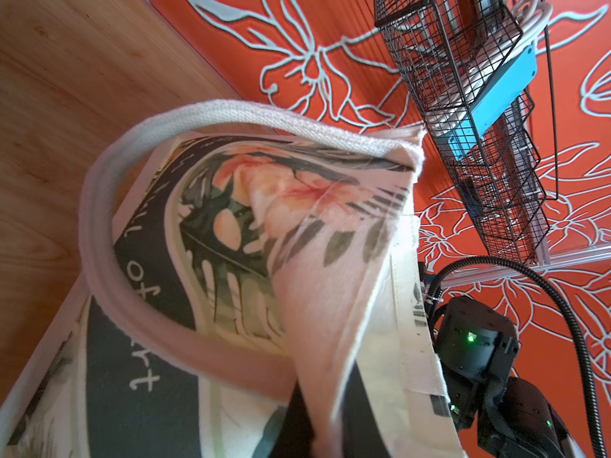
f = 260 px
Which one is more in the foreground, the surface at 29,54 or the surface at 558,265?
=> the surface at 29,54
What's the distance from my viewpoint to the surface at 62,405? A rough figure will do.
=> 15 cm
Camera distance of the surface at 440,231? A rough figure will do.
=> 76 cm
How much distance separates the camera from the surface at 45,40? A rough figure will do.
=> 27 cm
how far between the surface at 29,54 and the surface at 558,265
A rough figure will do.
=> 122 cm
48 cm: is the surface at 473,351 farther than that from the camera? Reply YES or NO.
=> NO
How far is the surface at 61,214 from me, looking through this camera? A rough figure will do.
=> 24 cm
